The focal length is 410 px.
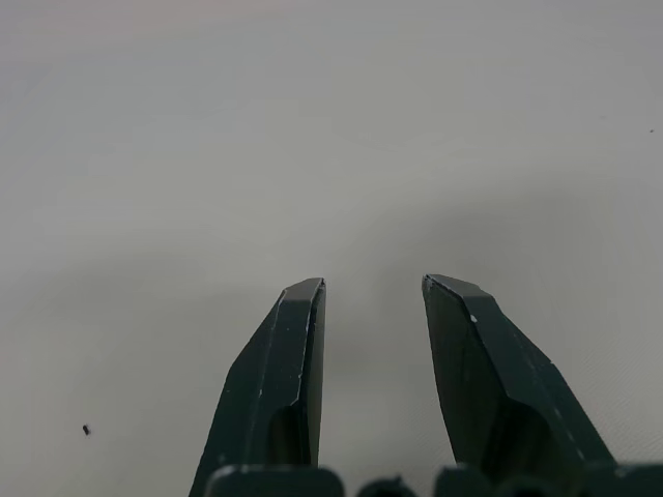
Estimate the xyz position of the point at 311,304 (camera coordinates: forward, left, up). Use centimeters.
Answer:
(7.7, 0.3, -1.1)

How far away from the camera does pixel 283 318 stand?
73mm

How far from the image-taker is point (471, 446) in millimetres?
69

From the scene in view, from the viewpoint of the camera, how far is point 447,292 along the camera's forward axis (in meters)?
0.084

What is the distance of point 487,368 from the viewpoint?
6.4 cm

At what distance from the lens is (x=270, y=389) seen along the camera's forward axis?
0.061m

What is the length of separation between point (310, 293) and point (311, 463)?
0.100 ft

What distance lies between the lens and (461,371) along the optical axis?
0.073 m

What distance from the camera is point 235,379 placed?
2.54 inches

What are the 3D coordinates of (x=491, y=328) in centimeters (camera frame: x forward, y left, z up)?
(6.9, -2.8, -1.4)

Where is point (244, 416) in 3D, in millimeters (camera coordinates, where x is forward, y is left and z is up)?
(59, 12, -24)

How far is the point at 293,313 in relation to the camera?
75mm

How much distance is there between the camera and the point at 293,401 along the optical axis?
0.060 metres
